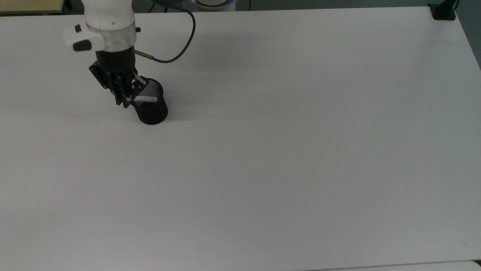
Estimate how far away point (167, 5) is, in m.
0.64
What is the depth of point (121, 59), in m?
0.65
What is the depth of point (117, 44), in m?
0.61
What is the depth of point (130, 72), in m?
0.69
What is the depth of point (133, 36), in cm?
63.4
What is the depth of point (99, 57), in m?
0.65
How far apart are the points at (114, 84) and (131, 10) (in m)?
0.19
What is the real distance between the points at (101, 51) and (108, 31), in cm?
6.6
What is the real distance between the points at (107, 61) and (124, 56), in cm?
3.4
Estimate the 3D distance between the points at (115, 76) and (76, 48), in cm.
12.0
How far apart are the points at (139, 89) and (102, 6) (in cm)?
19.8
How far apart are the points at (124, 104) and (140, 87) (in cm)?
9.1
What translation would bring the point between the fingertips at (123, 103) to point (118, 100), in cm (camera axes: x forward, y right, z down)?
-1.3, -0.6, -0.6
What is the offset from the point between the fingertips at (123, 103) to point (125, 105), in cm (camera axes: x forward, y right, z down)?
-1.4, 0.9, 0.5
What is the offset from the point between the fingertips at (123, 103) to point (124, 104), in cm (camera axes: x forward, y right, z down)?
-1.9, 1.0, 0.3
